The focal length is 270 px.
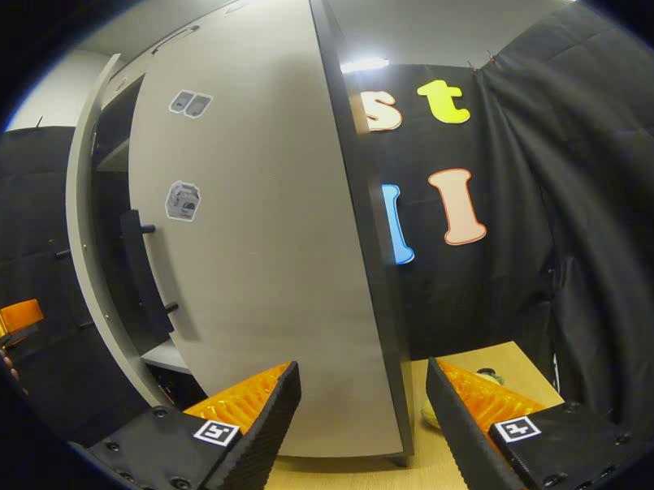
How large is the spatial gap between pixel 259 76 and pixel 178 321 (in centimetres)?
30.8

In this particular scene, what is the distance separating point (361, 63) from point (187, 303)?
3.877 ft

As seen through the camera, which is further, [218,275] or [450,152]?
[450,152]

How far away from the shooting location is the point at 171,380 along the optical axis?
1.352ft

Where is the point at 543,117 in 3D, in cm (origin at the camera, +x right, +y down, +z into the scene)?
(73.6, -54.3, 56.5)

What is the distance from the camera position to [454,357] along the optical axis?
0.69 m

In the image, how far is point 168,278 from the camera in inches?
9.61

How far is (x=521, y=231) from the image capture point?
2.545ft

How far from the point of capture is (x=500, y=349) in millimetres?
631

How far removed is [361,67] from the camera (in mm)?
859

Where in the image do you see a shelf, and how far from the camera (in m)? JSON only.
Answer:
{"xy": [164, 357], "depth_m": 0.385}

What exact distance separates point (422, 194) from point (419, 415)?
0.78 metres

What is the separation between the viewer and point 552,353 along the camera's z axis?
0.60m

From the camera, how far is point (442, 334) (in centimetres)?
84.8

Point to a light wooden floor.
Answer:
(360, 487)

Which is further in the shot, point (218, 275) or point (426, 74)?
point (426, 74)

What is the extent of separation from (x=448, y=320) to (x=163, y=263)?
36.30 inches

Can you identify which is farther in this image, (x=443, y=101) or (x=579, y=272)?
(x=443, y=101)

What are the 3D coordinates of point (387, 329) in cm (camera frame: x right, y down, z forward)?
(5.6, 9.1, 22.7)
